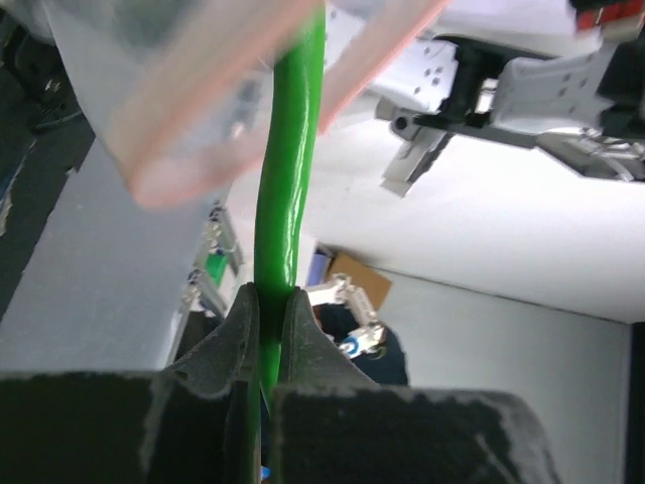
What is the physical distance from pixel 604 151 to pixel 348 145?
94.1 centimetres

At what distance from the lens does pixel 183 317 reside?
2.437 feet

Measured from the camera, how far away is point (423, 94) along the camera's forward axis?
41.4cm

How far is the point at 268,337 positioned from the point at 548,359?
2652mm

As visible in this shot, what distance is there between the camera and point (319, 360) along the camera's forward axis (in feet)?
0.28

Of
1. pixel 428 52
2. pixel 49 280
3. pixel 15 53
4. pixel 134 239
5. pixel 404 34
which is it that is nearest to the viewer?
pixel 404 34

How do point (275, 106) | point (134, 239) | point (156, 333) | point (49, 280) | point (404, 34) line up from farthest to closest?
1. point (156, 333)
2. point (134, 239)
3. point (49, 280)
4. point (404, 34)
5. point (275, 106)

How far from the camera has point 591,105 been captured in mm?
293

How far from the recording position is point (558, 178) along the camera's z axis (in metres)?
1.28

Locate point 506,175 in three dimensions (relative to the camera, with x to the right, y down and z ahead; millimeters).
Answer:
(548, -198, 1331)

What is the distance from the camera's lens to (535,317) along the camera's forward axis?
2.43 metres

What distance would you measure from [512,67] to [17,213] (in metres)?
0.43

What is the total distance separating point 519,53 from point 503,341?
7.377 feet

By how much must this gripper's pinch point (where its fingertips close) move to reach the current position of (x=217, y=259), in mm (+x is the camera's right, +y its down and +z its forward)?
(-200, 17, 725)

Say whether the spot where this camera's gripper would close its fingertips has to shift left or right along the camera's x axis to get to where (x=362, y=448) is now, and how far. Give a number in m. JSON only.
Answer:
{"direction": "right", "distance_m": 0.017}

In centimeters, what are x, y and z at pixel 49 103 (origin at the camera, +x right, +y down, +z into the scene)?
(-19.4, -9.9, 29.7)

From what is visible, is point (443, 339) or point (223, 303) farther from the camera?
point (443, 339)

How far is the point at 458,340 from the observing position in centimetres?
240.4

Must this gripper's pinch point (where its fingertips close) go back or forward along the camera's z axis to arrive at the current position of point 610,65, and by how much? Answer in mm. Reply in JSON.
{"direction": "forward", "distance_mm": 122}

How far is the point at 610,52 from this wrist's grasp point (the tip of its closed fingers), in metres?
0.26

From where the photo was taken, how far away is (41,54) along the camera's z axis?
281 millimetres

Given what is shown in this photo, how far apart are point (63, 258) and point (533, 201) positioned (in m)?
1.40

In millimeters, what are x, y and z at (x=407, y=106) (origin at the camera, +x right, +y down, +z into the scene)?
(84, -135, 438)

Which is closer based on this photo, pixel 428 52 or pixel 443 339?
pixel 428 52

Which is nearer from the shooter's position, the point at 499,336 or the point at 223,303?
the point at 223,303

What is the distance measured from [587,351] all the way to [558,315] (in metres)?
0.23

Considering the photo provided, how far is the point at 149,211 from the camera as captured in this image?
51.4 centimetres
